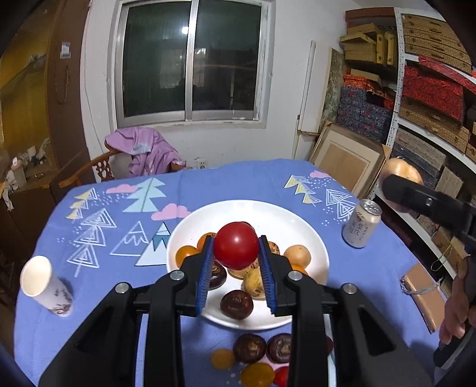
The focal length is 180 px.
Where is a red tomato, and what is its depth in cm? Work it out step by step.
Pixel: (236, 245)
Edges: (236, 221), (236, 270)
Apparent size = 270 - 221 = 49 px
True size: about 3.1 cm
Distance = focal length * true size / apparent size = 180 * 3.1 / 49 = 11.4 cm
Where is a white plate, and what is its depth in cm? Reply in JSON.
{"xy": [297, 220], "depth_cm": 34.0}
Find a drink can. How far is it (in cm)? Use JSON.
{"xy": [361, 223], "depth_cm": 29.2}
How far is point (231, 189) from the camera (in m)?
0.464
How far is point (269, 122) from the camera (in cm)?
133.8
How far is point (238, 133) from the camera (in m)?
1.323
